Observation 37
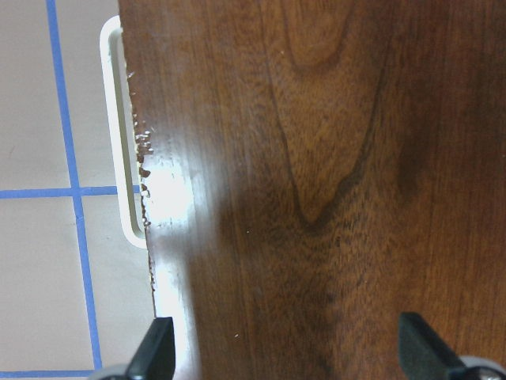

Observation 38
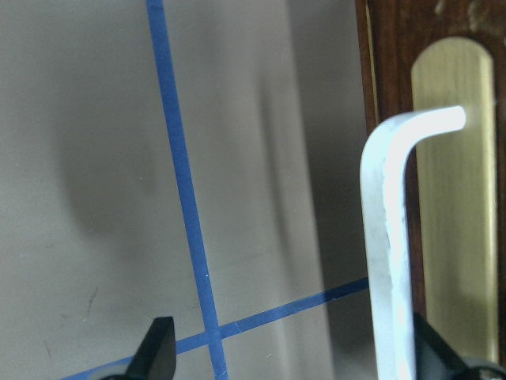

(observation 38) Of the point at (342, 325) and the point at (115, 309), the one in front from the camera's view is the point at (115, 309).
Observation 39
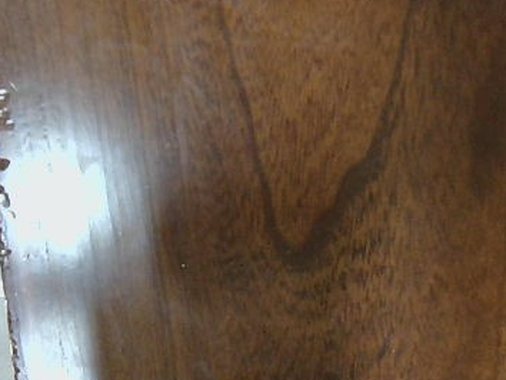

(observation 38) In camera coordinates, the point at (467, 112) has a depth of 5.1 in.
